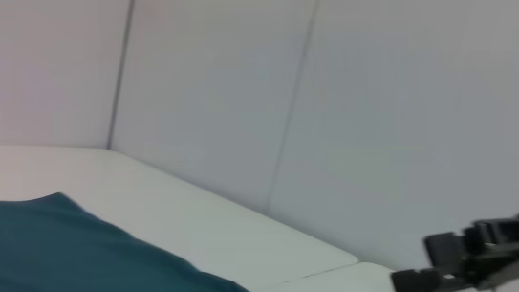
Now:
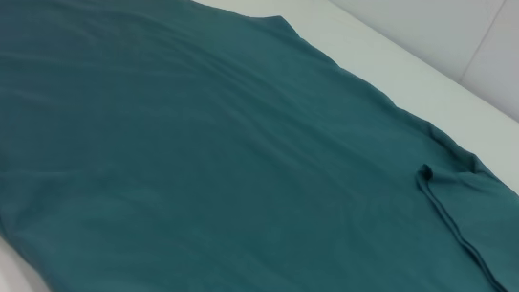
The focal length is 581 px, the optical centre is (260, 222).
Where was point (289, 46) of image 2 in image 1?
[72, 225]
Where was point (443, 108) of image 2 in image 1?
[251, 252]
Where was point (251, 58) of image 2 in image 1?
[20, 258]
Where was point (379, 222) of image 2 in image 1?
out of view
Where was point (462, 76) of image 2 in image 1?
[267, 207]
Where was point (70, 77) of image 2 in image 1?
out of view
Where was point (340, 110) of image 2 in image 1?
out of view
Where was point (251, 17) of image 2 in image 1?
[26, 200]
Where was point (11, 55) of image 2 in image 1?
out of view
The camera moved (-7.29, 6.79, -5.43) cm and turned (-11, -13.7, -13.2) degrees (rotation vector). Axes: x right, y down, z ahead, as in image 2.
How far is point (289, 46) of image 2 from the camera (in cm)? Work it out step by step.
Same point in image 1: (72, 225)
Lens distortion: small
With the camera's turn undone = (72, 225) rotated by (11, 13.7, 13.2) degrees = (231, 88)
Disparity in x = 231 - 289 = -58 px
Pixels from centre = 231 - 260 = -29 px
Depth = (focal length * move right - pixels from centre * move ahead) / disparity = (581 * (-7.29) - (-29) * (-5.43)) / (-58) = (-4235.49 - 157.47) / (-58) = -4392.96 / (-58) = 75.7 cm
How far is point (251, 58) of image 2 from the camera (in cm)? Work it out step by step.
Same point in image 1: (20, 258)
Lens distortion: small
With the camera's turn undone = (20, 258) rotated by (11, 13.7, 13.2) degrees = (178, 110)
Disparity in x = 178 - 251 = -73 px
Pixels from centre = 178 - 260 = -82 px
Depth = (focal length * move right - pixels from centre * move ahead) / disparity = (581 * (-7.29) - (-82) * (-5.43)) / (-73) = (-4235.49 - 445.26) / (-73) = -4680.75 / (-73) = 64.1 cm
